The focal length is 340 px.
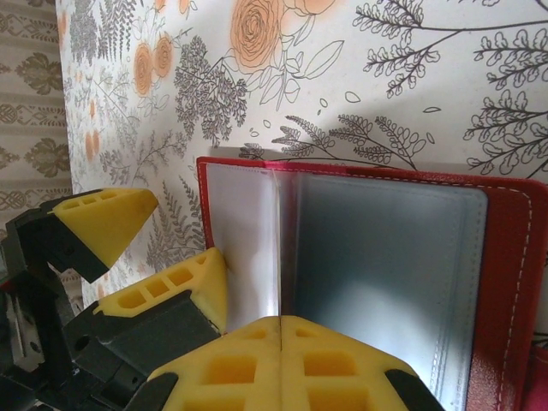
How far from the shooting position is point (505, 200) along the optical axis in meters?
0.084

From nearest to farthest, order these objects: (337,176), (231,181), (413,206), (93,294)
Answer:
(413,206)
(337,176)
(231,181)
(93,294)

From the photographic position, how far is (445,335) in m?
0.100

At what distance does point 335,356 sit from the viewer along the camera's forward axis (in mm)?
71

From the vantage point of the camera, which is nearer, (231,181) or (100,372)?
(100,372)

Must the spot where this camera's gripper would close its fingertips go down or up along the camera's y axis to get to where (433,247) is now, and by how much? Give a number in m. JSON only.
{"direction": "up", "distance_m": 0.023}

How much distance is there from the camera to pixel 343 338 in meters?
0.075

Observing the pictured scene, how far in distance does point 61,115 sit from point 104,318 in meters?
0.585

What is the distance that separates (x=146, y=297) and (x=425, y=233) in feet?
0.368

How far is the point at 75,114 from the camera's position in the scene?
1.549ft

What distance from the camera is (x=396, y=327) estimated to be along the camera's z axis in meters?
0.113

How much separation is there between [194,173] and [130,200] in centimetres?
6.1

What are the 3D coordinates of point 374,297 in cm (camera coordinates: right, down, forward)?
(3.5, 3.3, 11.9)

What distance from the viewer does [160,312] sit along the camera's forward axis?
0.132m

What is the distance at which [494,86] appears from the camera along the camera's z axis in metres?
0.084

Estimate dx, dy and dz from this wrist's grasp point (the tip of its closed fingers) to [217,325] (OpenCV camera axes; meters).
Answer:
(-0.028, 0.021, 0.062)

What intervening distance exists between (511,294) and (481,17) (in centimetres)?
7.2

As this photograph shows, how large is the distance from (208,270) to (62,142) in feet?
1.854

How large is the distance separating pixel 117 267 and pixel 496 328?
1.223ft

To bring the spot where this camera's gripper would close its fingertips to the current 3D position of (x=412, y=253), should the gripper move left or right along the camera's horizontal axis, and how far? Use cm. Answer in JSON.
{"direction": "right", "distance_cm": 4.2}

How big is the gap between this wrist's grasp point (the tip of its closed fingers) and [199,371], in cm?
3.3

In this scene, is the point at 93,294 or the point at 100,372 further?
the point at 93,294

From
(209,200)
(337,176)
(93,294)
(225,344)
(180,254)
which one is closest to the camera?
(225,344)

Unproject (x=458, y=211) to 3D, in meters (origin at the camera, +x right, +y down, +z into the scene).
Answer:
(0.051, 0.002, 0.094)

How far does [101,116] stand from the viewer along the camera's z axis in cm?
36.7

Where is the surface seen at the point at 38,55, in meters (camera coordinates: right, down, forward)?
(-0.401, -0.252, 0.556)

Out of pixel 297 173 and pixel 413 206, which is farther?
pixel 297 173
